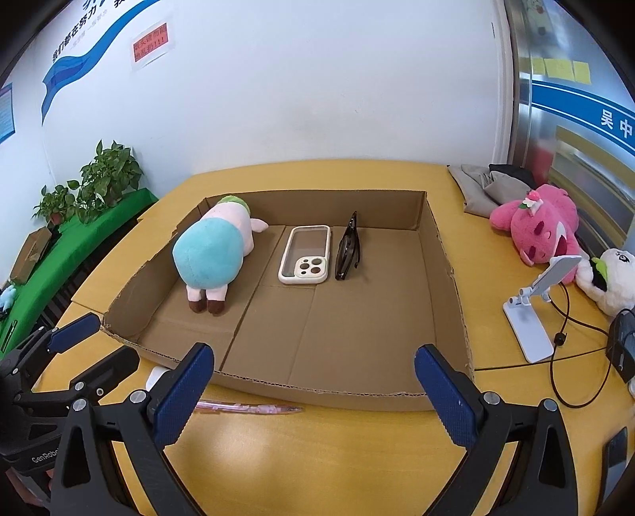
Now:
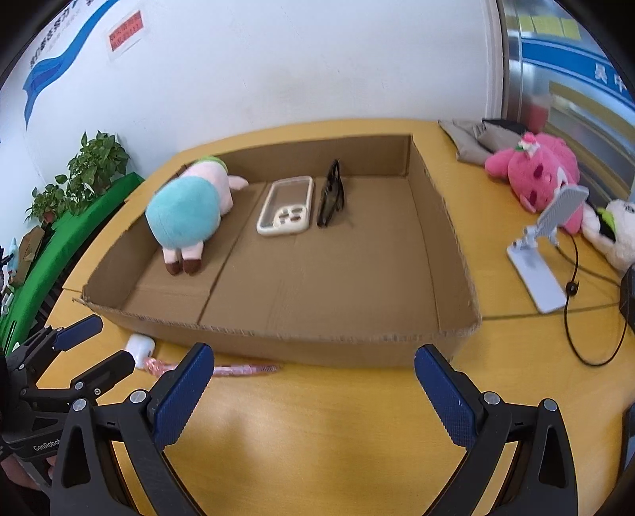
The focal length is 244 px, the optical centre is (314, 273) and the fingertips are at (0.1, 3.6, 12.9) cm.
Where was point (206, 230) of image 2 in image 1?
[232, 275]
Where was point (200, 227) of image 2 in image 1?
[226, 273]
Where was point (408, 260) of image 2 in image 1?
[416, 317]
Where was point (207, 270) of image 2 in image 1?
[230, 312]
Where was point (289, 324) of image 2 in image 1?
[310, 374]
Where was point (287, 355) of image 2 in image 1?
[308, 400]
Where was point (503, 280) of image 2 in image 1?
[497, 335]
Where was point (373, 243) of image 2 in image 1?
[386, 299]
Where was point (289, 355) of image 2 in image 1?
[310, 400]
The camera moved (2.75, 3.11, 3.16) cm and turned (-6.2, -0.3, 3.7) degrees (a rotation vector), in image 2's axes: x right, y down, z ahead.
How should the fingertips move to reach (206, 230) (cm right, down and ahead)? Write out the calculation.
In image 1: (232, 275)
Lens distortion: too large to triangulate
Estimated depth ≈ 30.2 cm
Right of the camera ≈ -14.4 cm
Down from the camera ≈ -5.7 cm
From the fingertips = (right, down, depth) - fingertips = (-14.4, -5.7, 30.2) - (0.1, 3.6, 12.9) = (-14.5, -9.3, 17.3) cm
Would the fingertips close on that exact spot? no
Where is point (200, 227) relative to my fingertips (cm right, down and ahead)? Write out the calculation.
In image 1: (226, 273)
Lens distortion: too large to triangulate
Estimated depth ≈ 28.9 cm
Right of the camera ≈ -14.9 cm
Down from the camera ≈ -6.0 cm
From the fingertips = (right, down, depth) - fingertips = (-14.9, -6.0, 28.9) - (0.1, 3.6, 12.9) = (-15.0, -9.6, 16.0) cm
Would the fingertips close on that exact spot? no
